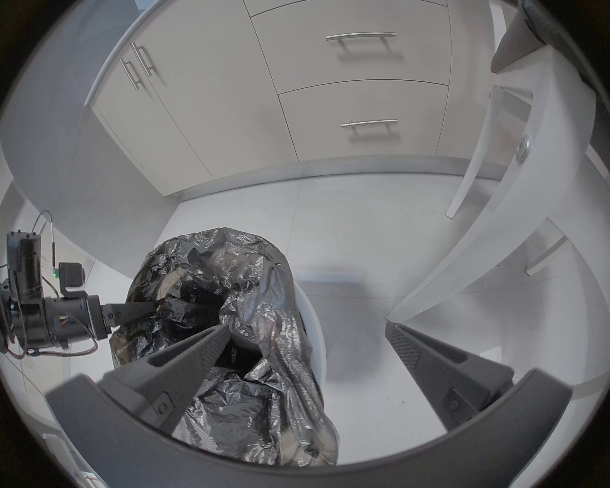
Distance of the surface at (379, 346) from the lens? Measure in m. approx. 0.297 metres
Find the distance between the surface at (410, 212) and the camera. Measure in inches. approx. 17.7 inches
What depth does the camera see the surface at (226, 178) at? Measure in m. approx. 0.679 metres
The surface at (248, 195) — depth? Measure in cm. approx. 67.2 centimetres
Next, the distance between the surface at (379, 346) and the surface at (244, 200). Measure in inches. approx. 26.7 inches
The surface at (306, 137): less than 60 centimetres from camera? yes
